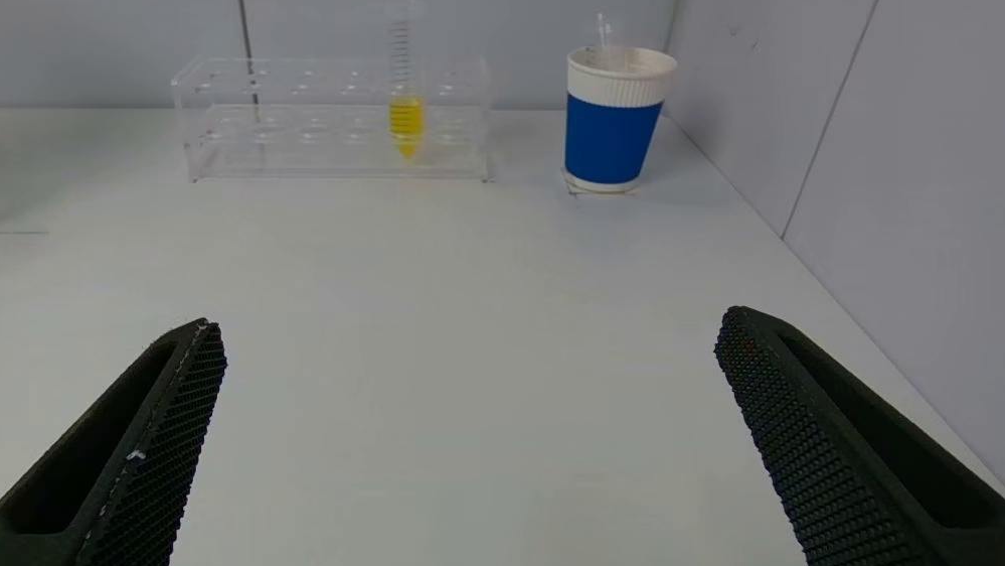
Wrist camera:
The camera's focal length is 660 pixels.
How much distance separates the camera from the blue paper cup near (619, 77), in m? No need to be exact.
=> 0.44 meters
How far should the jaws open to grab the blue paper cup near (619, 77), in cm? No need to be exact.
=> 6 centimeters
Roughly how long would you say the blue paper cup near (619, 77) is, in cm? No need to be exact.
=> 11 centimeters
